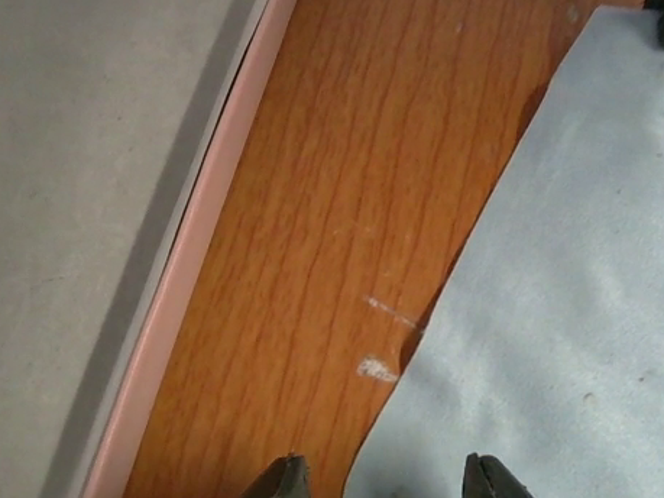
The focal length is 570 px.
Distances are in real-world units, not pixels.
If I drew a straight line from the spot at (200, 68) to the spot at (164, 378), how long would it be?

Approx. 6.7 centimetres.

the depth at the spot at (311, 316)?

Approx. 11.2 centimetres.

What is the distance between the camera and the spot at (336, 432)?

Approx. 10.4 centimetres.

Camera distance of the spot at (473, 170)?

Approx. 12.4 centimetres.

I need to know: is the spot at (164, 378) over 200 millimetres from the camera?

No.

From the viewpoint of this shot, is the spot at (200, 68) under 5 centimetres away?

No.

